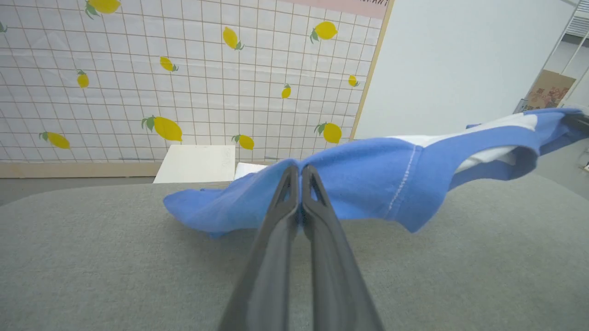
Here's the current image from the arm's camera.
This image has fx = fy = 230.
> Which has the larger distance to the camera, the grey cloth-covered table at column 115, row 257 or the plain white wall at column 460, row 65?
The plain white wall.
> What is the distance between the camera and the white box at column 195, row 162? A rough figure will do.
29 inches.
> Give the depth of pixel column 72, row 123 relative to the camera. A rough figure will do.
27 inches.
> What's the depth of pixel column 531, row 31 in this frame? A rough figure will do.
39 inches.
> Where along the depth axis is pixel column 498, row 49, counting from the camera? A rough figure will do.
40 inches.
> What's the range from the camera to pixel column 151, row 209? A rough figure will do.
11 inches.
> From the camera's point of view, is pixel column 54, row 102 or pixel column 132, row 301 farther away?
Pixel column 54, row 102.
